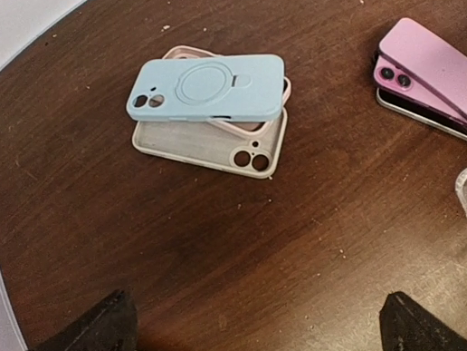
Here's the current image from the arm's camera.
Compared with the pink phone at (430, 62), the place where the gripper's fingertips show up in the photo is lower.
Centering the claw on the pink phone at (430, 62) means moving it 17 cm right and 6 cm up.
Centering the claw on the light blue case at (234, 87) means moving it 2 cm left and 3 cm up.
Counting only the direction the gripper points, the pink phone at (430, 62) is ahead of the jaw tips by 22 cm.
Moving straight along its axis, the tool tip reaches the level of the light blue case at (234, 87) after 21 cm.
